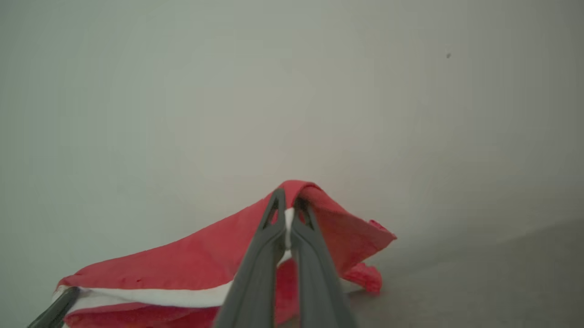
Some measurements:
Which is closer to where the photo was taken from, the point at <133, 169> or the point at <255, 110>?
=> the point at <255, 110>
what depth is the point at <182, 212> at
[m]
=> about 0.409 metres
How far is the point at <360, 168> from me, looking through this camera in m?
=> about 0.330 metres
Estimate how far from the lens the point at <436, 195> is. [m]
=> about 0.332 metres
Need depth of the point at <135, 140> from the camera. [m]
=> about 0.357 metres
